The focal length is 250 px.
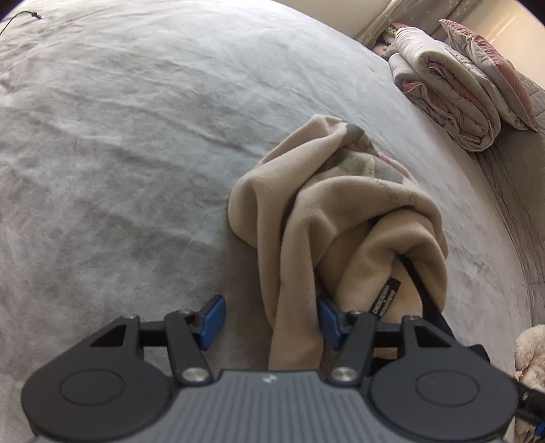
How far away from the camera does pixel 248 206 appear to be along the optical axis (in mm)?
156

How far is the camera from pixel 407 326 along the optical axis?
0.264 ft

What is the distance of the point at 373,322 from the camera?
0.088 m

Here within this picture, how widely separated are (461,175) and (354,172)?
655 millimetres

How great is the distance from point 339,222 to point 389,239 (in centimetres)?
3.4

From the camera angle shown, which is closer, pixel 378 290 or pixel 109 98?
pixel 378 290

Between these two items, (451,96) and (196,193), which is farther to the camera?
(451,96)

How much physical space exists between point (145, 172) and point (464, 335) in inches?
16.90

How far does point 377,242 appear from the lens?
0.468 feet

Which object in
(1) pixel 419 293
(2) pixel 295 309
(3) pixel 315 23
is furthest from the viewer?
(3) pixel 315 23

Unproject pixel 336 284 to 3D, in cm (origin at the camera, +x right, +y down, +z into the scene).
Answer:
(4.0, 2.7, 14.8)

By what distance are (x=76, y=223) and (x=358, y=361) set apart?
0.183m

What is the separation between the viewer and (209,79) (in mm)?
274

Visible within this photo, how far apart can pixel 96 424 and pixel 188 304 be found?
0.119 m

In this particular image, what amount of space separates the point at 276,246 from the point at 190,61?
31.2 centimetres

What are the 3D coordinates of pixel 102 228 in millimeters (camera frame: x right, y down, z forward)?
(-115, -8, 148)

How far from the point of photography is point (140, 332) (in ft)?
0.283

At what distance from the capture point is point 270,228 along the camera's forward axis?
0.459 ft

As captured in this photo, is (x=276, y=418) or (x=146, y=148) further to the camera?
(x=146, y=148)

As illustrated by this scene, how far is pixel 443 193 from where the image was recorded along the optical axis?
1.394ft

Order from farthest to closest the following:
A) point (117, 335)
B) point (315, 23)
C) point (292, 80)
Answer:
point (315, 23)
point (292, 80)
point (117, 335)

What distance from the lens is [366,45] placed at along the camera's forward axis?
1543 mm

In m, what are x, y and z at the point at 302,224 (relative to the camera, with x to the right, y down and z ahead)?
(0.017, -0.008, 0.131)
